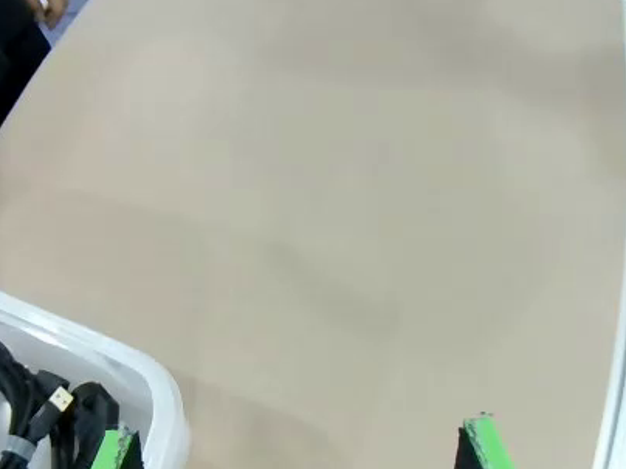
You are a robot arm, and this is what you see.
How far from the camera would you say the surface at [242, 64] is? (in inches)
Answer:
20.5 in.
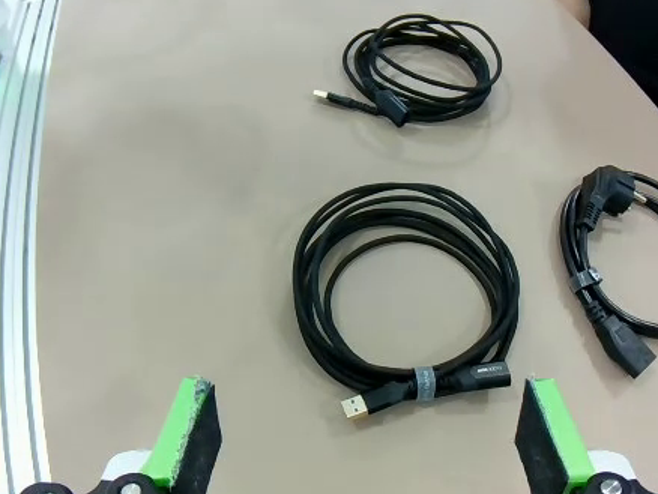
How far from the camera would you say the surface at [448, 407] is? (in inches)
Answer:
12.4 in.
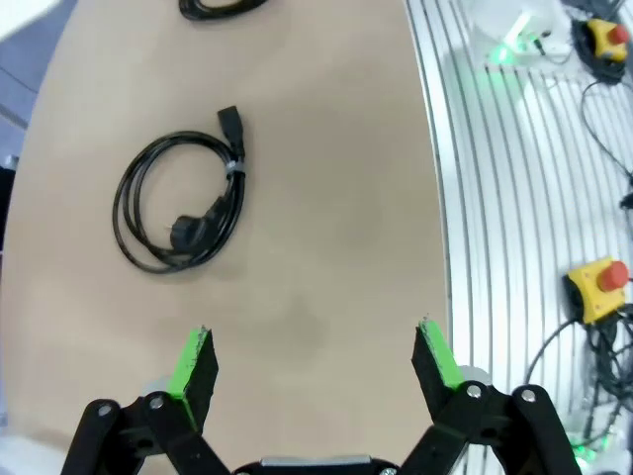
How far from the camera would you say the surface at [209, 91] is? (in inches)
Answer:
15.6 in.
